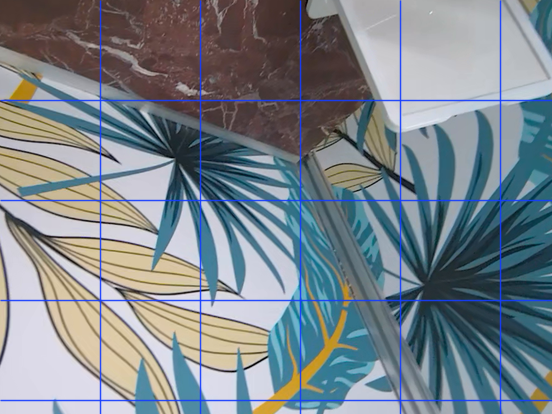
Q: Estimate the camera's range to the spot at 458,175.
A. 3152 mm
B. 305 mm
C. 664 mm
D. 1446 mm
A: C
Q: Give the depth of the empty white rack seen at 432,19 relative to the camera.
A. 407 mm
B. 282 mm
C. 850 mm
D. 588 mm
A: A
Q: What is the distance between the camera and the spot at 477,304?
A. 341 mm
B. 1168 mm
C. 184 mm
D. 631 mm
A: D
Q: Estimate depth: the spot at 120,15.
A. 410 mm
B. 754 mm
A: A
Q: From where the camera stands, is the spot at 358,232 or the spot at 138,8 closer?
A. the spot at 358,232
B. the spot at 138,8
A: B
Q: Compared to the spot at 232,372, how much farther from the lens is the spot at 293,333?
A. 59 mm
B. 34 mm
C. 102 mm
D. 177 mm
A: C
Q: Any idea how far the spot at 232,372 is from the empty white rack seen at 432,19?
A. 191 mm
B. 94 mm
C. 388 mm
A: C
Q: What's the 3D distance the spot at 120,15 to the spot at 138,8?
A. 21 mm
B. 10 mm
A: A
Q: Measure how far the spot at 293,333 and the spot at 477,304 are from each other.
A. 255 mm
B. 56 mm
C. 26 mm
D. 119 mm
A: A
